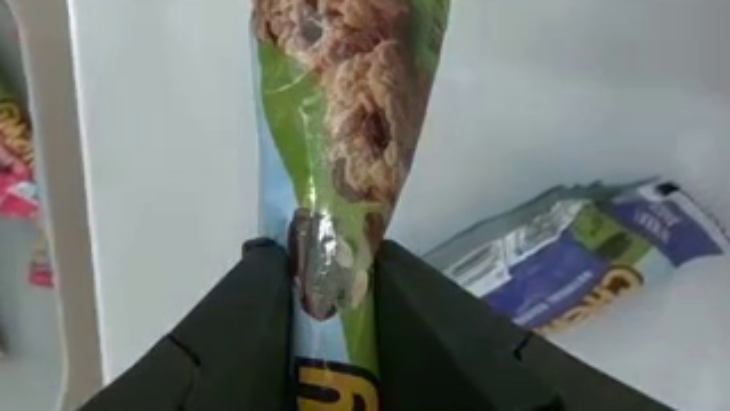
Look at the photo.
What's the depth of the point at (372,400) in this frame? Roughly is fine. 90 mm.
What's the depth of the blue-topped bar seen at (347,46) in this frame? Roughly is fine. 97 mm.
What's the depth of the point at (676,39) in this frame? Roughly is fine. 182 mm.
